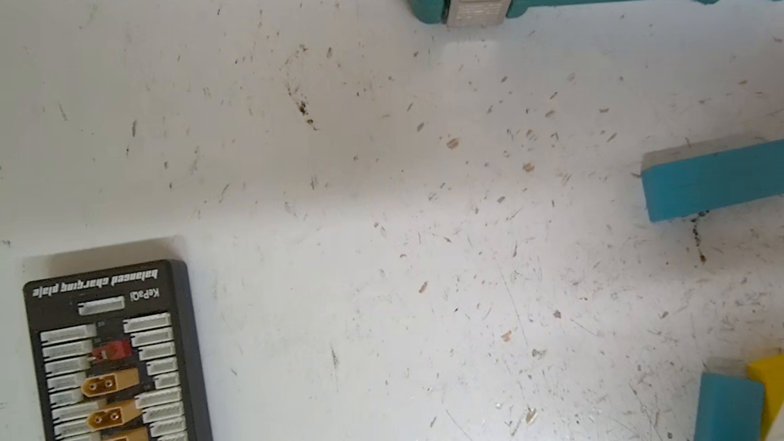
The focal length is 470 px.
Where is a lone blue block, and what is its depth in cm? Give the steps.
Pixel: (720, 177)
Endpoints: (716, 152), (727, 205)
Size in pixels = sqrt((727 - 716)**2 + (205 - 152)**2) = 54 px
Real size ~ 2.9 cm
Distance = focal length * real size / size in pixels = 470 * 2.9 / 54 = 25.2 cm
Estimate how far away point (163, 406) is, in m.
0.229
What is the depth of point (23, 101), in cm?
24.2
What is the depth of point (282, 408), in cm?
25.1
